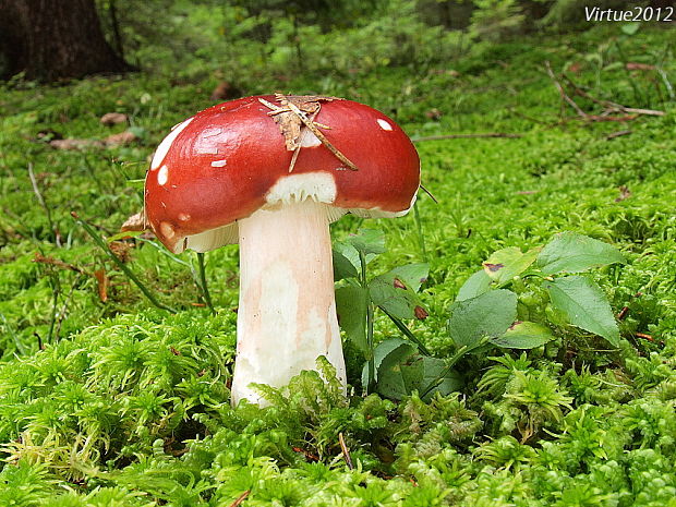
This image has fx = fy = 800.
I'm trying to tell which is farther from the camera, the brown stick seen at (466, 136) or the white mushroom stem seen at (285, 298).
brown stick
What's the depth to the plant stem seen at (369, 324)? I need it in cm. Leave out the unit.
24.4
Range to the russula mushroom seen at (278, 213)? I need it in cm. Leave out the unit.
23.6
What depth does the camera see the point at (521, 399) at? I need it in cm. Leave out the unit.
22.7
